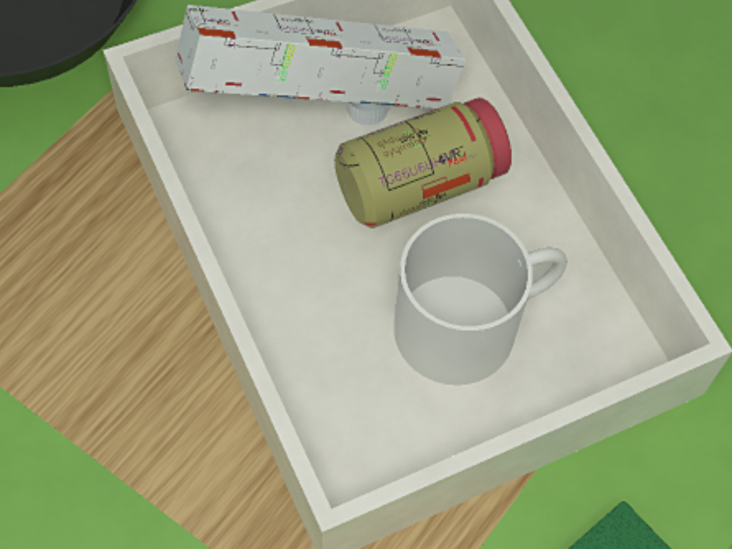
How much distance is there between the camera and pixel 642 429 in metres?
0.912

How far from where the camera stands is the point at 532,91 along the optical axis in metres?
0.988

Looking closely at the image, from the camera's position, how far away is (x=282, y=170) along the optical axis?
100.1 cm

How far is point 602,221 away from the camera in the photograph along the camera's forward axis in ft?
3.127

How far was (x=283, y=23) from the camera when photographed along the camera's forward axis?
945 mm

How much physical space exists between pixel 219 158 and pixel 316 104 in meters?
0.091

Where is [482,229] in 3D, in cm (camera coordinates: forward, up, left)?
(89.0, 3.1, -8.1)

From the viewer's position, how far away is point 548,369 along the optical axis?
36.55 inches

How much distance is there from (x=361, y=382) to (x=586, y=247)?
0.205 metres

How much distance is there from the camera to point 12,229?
3.190ft

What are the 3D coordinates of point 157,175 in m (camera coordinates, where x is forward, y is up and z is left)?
(0.928, 0.071, 0.149)

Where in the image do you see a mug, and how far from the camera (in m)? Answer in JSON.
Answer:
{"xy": [469, 291], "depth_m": 0.951}

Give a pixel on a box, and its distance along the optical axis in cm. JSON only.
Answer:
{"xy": [316, 58], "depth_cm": 94.3}

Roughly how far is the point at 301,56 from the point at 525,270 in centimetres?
22.9

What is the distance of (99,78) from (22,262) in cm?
17.3

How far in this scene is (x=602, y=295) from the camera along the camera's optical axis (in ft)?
3.143
